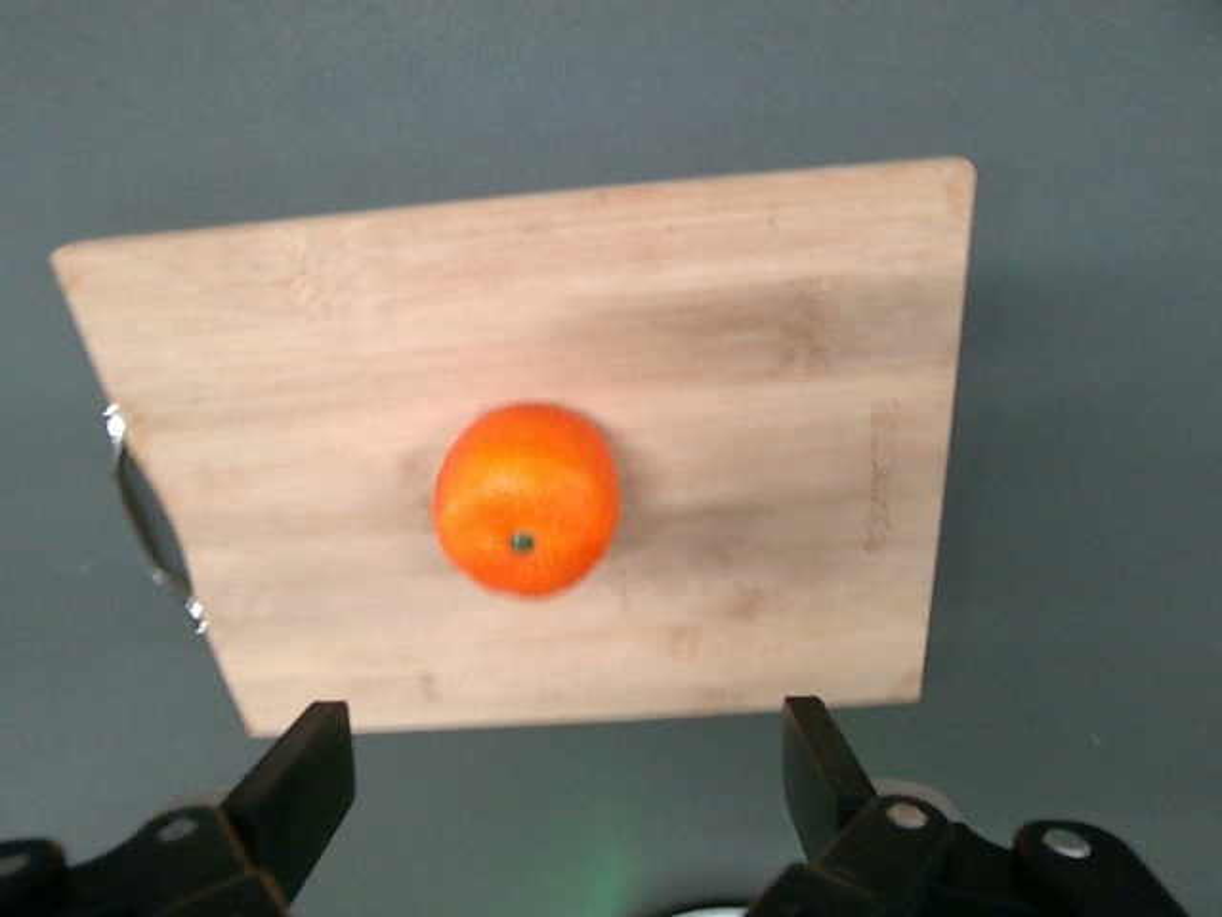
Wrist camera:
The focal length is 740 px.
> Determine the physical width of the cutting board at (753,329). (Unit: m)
approximately 0.326 m
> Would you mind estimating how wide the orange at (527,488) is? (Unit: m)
approximately 0.064 m
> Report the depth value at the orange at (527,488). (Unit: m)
approximately 0.248 m
